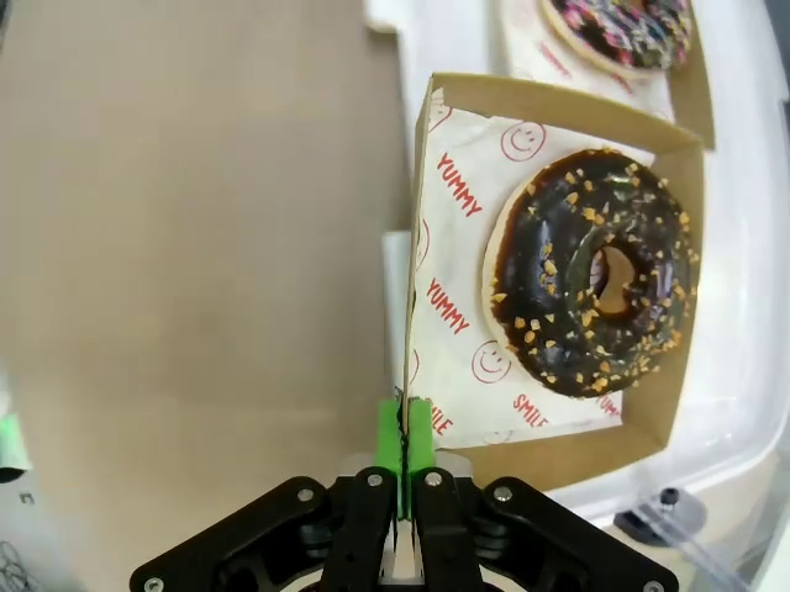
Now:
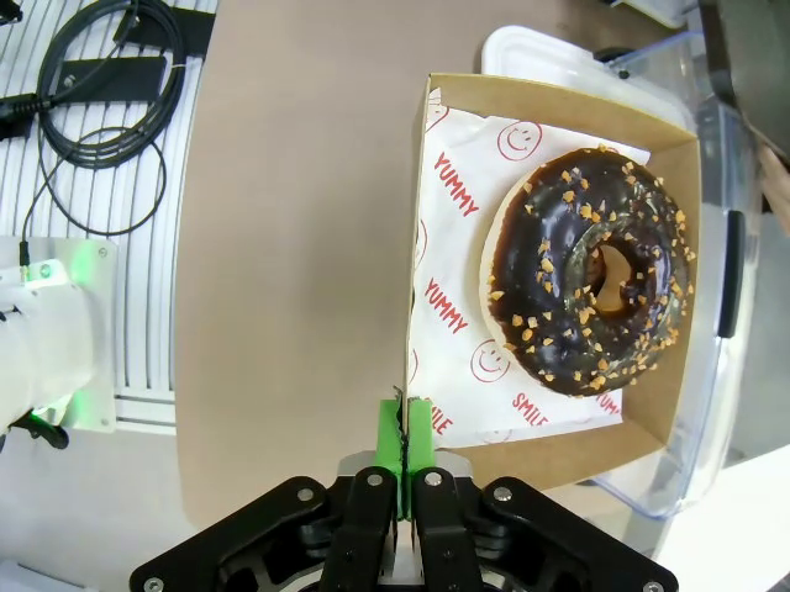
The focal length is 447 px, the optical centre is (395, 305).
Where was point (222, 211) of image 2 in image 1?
[26, 170]
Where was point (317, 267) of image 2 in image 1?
[140, 218]
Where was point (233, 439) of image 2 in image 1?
[93, 489]
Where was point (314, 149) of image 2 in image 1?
[126, 50]
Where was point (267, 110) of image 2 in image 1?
[73, 24]
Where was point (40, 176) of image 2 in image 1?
out of view
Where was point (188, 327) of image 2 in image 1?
[11, 336]
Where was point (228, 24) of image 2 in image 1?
out of view
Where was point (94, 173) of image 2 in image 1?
out of view
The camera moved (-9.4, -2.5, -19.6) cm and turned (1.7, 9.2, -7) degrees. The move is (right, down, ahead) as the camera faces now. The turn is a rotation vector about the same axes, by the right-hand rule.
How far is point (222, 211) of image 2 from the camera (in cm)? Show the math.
Same point in image 1: (26, 170)
Lens distortion: too large to triangulate
Depth by eye ≈ 35.6 cm
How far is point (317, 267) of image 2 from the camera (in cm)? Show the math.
Same point in image 1: (140, 218)
Lens distortion: too large to triangulate
Depth by eye ≈ 38.2 cm
